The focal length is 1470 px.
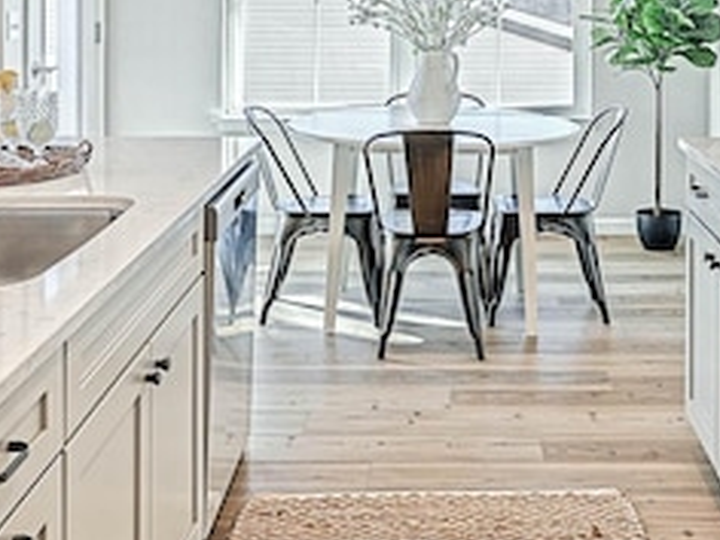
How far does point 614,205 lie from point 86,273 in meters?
6.01

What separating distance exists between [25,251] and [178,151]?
1068mm

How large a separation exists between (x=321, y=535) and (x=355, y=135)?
211 centimetres

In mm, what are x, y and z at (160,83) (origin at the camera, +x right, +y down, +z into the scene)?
(-1063, -994, 7828)

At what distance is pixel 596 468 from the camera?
13.1 feet

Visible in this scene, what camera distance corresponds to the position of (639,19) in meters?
7.09

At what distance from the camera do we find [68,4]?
725cm

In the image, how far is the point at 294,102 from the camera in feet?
25.8

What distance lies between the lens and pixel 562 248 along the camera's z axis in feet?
24.2

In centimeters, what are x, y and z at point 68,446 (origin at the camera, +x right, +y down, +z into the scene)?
(-38, 23, 196)

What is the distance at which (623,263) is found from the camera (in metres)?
7.04

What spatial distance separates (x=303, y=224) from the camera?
558cm

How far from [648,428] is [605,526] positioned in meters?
0.87

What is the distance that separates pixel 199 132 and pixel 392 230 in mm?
2859

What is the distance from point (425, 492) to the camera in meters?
3.81

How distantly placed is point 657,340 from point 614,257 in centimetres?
181

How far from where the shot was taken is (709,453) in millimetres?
3624

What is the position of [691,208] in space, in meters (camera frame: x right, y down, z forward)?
(0.87, -0.16, 3.84)
